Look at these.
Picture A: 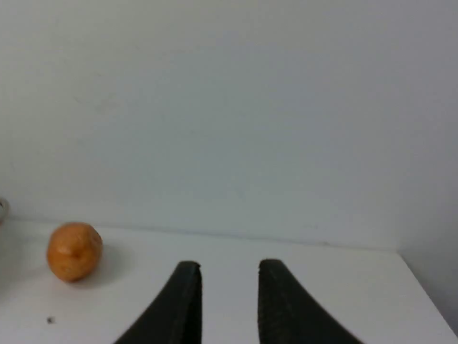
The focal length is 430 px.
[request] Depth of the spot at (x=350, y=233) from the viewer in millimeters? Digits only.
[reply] 632
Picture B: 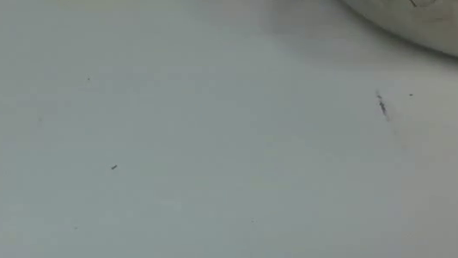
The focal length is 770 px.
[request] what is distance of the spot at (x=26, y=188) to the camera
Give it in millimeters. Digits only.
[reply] 350
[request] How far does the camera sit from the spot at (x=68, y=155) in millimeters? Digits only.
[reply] 364
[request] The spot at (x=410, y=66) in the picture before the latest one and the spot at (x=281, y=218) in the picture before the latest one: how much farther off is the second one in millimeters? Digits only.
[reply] 97
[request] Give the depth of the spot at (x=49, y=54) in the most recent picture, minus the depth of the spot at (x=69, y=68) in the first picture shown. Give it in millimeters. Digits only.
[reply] -115
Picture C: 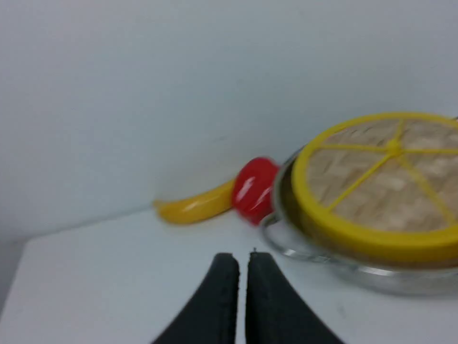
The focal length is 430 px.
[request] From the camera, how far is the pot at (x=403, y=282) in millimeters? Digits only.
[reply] 389
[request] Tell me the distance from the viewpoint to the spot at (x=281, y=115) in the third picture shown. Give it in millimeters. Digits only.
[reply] 594
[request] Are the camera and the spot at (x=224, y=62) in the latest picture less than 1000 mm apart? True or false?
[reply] True
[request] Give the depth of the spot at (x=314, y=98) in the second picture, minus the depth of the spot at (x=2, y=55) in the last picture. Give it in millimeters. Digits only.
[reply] -122
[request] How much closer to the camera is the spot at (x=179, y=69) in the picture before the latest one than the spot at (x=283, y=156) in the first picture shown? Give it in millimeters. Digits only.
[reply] 179
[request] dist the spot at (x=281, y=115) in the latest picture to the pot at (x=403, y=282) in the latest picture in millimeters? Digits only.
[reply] 284
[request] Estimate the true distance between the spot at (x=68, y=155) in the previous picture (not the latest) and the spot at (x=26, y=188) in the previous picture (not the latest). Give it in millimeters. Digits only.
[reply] 26
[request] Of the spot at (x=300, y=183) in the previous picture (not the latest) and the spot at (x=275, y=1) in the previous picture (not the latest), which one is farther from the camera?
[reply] spot at (x=275, y=1) in the previous picture (not the latest)
